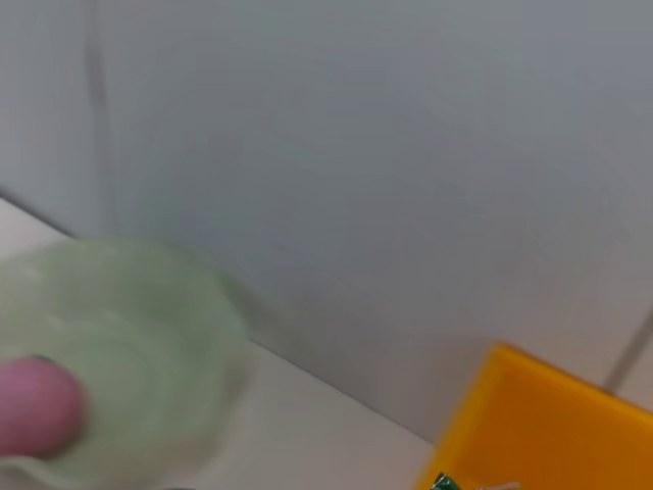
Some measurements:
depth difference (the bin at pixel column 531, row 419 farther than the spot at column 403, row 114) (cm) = 4.9
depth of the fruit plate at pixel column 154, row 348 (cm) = 47.8
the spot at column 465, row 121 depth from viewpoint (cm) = 30.8
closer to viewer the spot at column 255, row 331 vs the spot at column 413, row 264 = spot at column 413, row 264
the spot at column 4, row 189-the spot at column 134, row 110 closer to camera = spot at column 134, row 110
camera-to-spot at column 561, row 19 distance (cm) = 26.2
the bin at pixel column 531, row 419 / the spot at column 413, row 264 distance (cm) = 11.5
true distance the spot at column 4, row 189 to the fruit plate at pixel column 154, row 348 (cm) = 28.6
